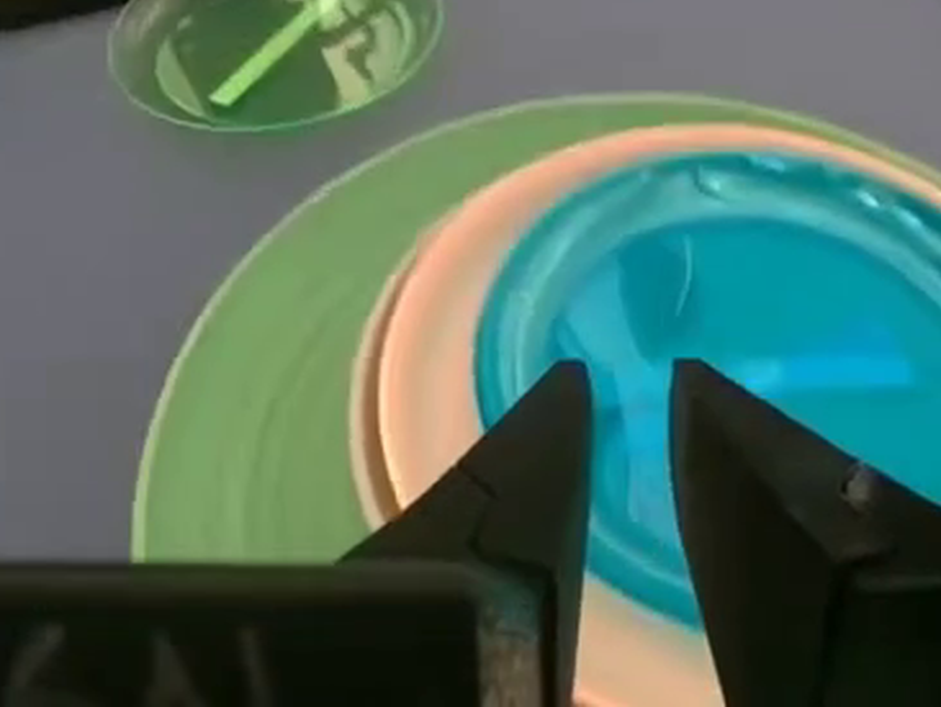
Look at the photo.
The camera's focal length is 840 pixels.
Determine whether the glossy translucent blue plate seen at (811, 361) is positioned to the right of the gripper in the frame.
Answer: yep
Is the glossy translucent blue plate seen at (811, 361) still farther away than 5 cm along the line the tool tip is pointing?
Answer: yep
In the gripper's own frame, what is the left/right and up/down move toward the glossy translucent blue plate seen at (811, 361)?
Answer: right 6.4 cm / down 5.4 cm
